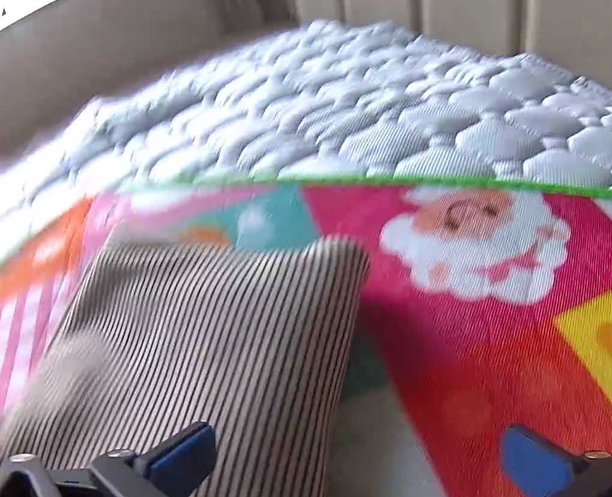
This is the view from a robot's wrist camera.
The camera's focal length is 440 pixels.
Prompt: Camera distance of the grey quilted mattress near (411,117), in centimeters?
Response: 42.2 cm

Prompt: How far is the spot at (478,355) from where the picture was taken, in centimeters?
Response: 20.9 cm

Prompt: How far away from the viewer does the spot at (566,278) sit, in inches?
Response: 9.2 in

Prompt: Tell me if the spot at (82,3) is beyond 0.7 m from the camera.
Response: Yes

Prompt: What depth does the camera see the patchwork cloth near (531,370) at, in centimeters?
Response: 19.6 cm

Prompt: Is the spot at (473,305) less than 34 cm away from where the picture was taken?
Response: Yes

